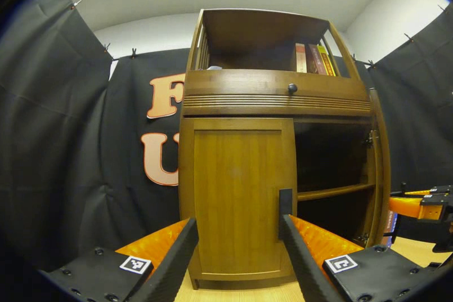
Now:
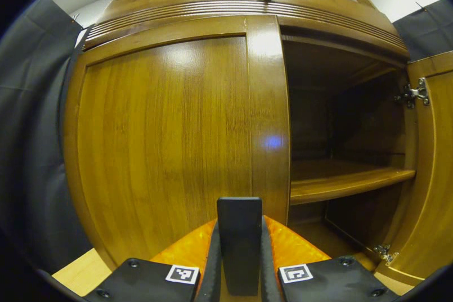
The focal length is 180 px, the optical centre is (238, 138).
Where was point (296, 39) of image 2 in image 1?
[304, 121]
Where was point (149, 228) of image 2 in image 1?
[238, 214]
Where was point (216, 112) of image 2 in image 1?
[272, 160]
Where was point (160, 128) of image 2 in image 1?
[248, 166]
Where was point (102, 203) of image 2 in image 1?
[209, 204]
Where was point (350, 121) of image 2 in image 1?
[337, 154]
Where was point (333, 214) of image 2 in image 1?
[330, 220]
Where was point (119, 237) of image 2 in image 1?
[215, 224]
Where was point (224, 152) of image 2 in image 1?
[275, 176]
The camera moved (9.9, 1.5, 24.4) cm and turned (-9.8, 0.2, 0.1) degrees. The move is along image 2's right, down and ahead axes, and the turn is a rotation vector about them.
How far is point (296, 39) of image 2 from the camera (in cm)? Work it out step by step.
Match in image 1: (304, 121)
Lens distortion: too large to triangulate
Estimated depth ≈ 18.7 cm
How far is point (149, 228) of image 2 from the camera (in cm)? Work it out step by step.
Match in image 1: (238, 214)
Lens distortion: too large to triangulate
Estimated depth ≈ 16.3 cm
